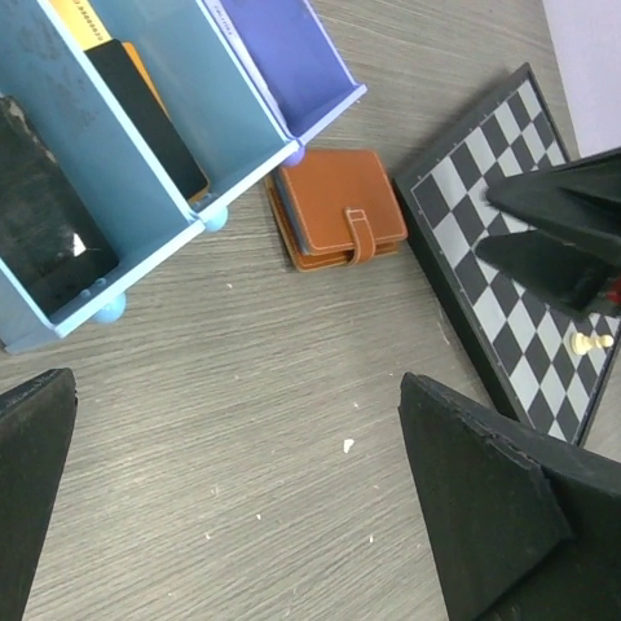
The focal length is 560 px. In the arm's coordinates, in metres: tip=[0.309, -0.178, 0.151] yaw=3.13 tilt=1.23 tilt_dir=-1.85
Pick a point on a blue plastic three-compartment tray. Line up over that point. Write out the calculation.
Blue plastic three-compartment tray: pixel (22, 45)
Going straight down, the gripper lands at: (59, 417)
Offset right in the picture ≈ -0.048 m
Offset up in the picture ≈ 0.138 m
Picture right, in the arm's axes = (cos(yaw), sin(yaw)) = (cos(3.13), sin(3.13)) = (-1.000, 0.012)
Picture up, in the arm's axes = (-sin(yaw), cos(yaw)) = (-0.012, -1.000)
Move = offset right · picture right + offset up · picture up = -0.048 · (-1.000, 0.012) + 0.138 · (-0.012, -1.000) = (0.046, -0.139) m
Goal = tip + move = (0.309, -0.178) + (0.046, -0.139) = (0.355, -0.317) m
Length of the move = √(0.046² + (-0.139)²) = 0.146 m
Lined up before the move (within 0.02 m)? 0.146 ≥ 0.02, so no
